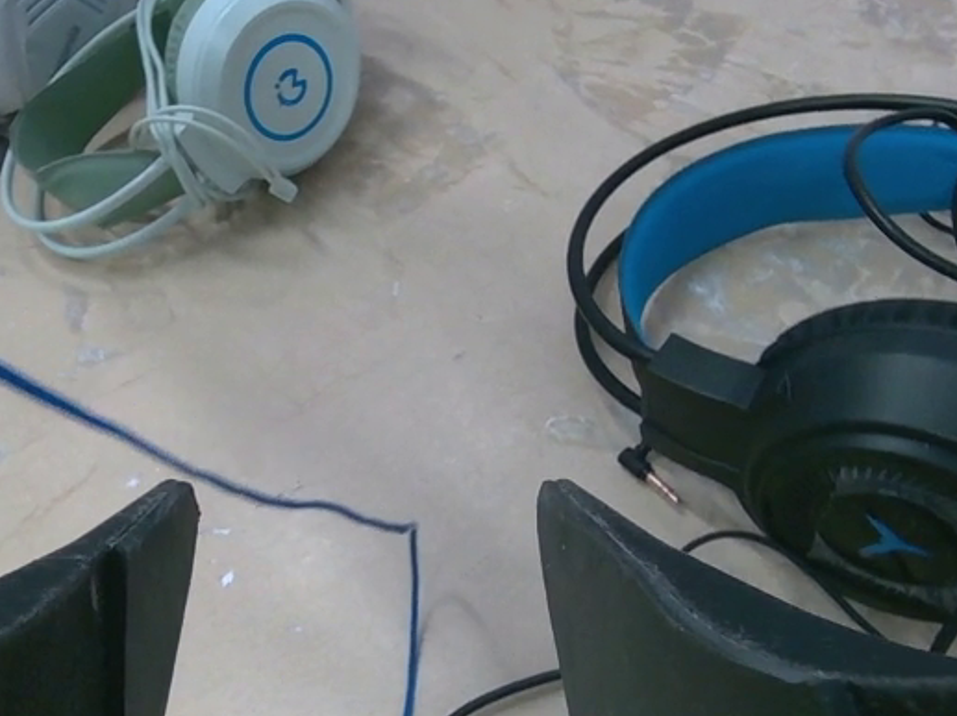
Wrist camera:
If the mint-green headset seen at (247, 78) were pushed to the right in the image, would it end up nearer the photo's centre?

Yes.

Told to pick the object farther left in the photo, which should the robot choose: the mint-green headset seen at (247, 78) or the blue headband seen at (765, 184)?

The mint-green headset.

